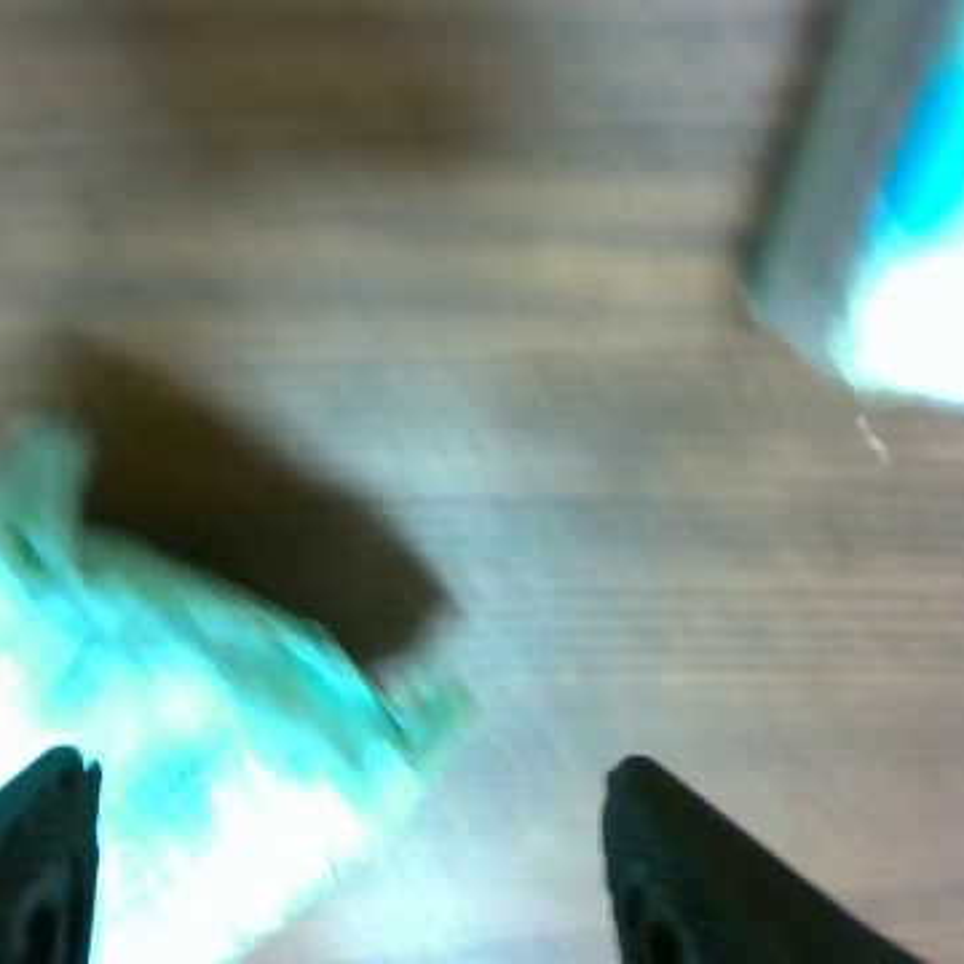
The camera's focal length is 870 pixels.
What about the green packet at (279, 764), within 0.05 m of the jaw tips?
Yes

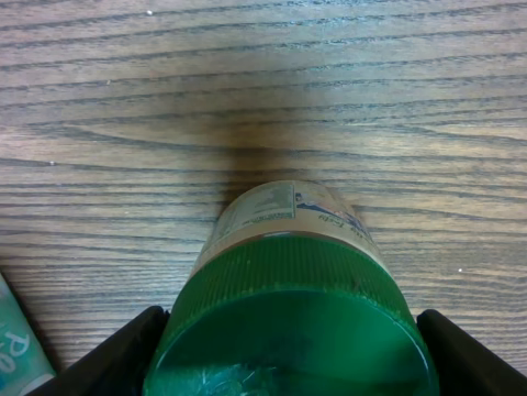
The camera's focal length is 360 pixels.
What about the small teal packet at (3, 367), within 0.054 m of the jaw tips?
No

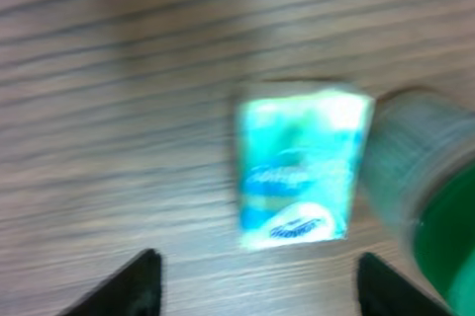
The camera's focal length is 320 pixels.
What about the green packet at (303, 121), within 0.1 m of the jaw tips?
Yes

